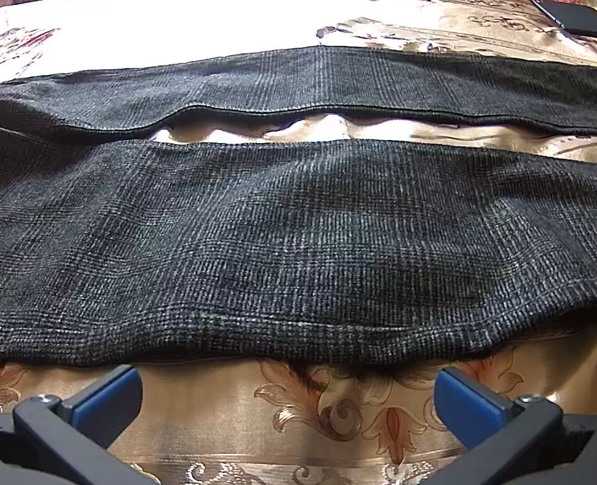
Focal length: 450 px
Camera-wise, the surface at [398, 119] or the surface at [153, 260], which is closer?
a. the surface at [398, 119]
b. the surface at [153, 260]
b.

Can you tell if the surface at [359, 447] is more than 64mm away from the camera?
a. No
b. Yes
b.

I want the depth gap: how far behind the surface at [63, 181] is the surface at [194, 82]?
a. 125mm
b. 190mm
a.

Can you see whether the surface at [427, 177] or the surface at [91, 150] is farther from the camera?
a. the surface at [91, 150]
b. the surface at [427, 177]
a.

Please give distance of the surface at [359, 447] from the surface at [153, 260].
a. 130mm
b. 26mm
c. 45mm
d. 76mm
a.

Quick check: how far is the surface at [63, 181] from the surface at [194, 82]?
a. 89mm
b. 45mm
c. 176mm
c.

